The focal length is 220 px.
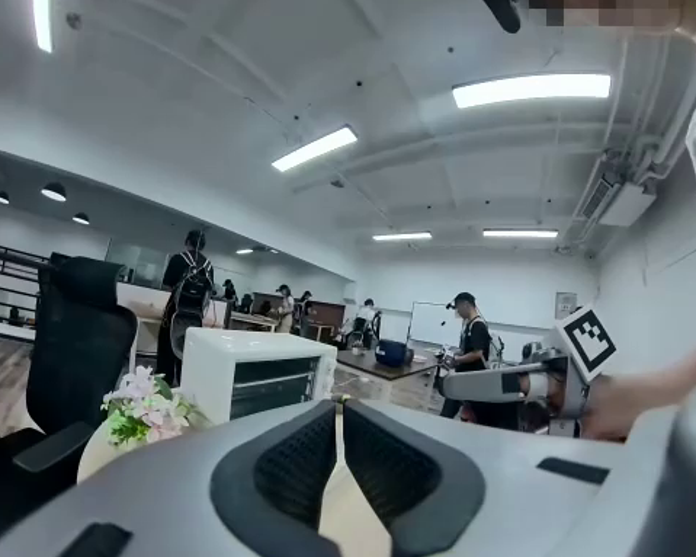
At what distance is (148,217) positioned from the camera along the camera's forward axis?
3.022 m

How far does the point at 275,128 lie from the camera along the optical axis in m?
2.975

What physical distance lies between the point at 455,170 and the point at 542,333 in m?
3.659

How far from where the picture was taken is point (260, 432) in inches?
2.64

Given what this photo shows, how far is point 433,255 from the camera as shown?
215.03 inches

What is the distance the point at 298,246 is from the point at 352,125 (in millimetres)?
2782

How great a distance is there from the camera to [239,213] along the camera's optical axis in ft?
12.228

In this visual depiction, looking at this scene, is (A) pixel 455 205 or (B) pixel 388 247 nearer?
(A) pixel 455 205

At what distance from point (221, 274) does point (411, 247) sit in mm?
4796

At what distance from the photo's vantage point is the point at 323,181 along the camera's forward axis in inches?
156.75

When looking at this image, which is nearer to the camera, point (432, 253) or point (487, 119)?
point (487, 119)

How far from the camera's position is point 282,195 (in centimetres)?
442.1

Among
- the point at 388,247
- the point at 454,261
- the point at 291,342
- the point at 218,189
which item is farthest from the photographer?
the point at 388,247

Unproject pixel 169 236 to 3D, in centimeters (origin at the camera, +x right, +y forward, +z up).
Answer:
(-331.3, 337.3, 84.3)

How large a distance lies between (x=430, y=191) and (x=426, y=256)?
210.6 cm

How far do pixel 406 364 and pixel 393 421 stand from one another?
2.118 m

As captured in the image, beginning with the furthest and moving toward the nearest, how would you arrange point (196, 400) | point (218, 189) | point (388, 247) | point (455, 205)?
point (388, 247)
point (455, 205)
point (218, 189)
point (196, 400)

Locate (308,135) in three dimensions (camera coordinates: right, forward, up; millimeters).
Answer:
(-615, 3194, 2309)

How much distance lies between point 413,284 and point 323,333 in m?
2.761

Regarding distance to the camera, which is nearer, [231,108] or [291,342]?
[291,342]

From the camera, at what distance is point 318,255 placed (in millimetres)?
5385

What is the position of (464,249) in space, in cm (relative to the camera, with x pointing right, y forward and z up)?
(287.1, 507.5, 74.7)

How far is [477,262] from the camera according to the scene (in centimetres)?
479.1
